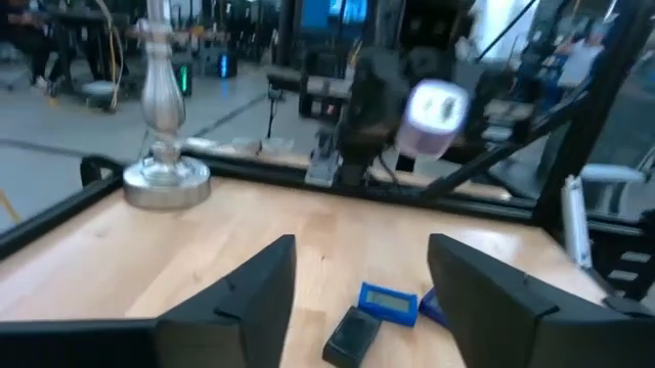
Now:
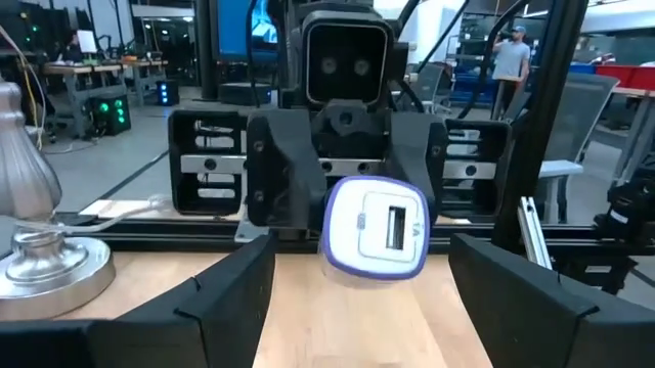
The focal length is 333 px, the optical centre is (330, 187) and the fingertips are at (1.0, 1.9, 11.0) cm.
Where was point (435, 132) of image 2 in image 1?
[486, 79]
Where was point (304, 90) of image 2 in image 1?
[395, 40]
